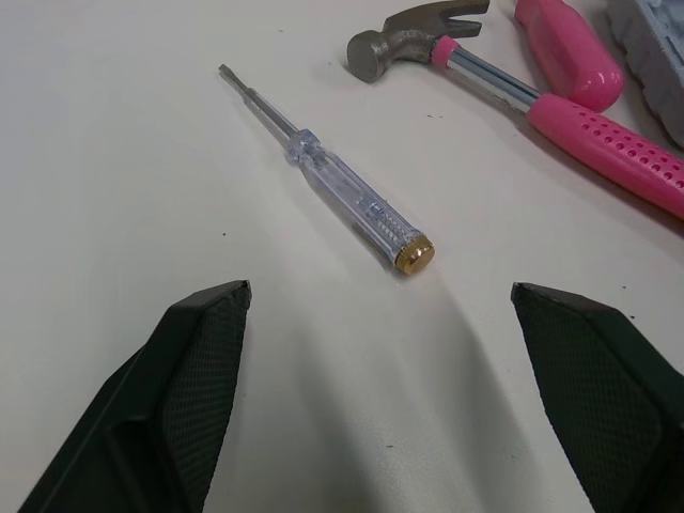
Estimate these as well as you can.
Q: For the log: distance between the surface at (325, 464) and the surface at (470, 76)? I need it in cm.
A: about 17.0 cm
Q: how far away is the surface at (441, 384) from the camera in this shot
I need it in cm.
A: about 11.6 cm
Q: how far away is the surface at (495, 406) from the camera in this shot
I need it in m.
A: about 0.113 m
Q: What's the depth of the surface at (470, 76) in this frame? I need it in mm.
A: about 191 mm
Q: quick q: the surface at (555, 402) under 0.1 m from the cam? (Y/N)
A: Y
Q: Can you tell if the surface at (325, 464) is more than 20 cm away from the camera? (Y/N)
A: N
